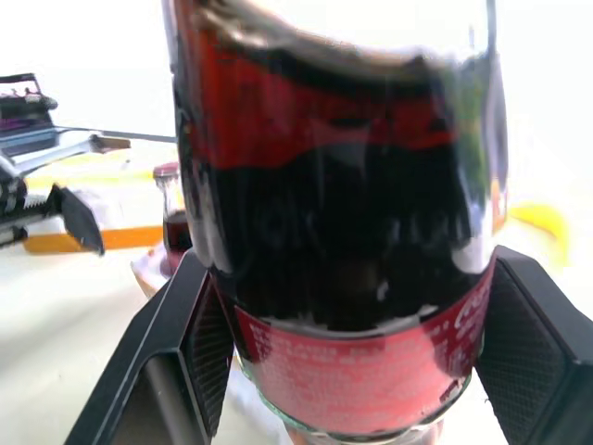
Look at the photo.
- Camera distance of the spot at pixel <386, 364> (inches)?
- 2.2 inches
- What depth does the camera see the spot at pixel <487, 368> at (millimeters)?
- 71 millimeters
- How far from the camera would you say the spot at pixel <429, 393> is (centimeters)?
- 6.3 centimeters
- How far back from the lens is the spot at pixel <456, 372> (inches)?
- 2.6 inches
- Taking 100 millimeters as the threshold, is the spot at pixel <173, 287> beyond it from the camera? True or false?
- False
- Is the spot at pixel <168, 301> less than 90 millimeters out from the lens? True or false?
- True
